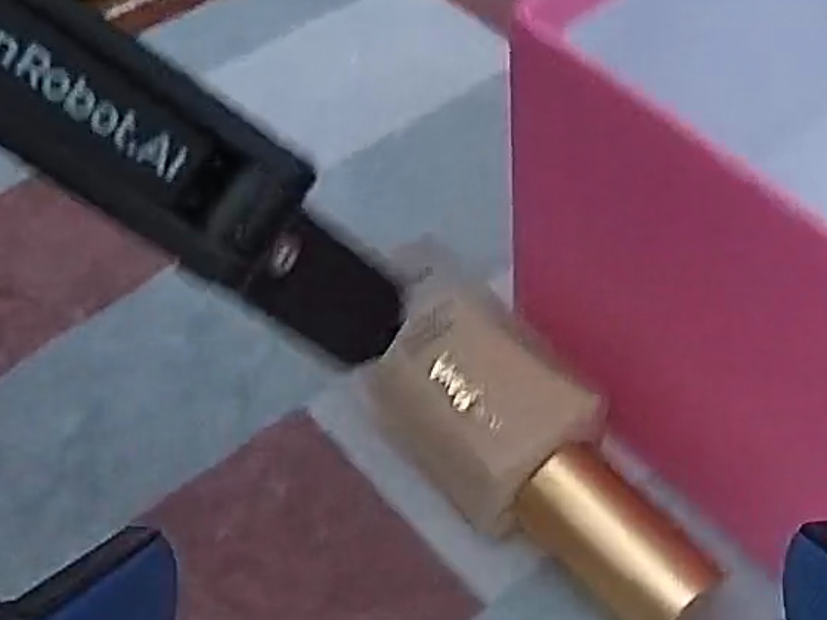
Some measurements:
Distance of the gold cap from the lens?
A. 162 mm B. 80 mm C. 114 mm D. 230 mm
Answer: D
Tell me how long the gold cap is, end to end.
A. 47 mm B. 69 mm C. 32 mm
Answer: A
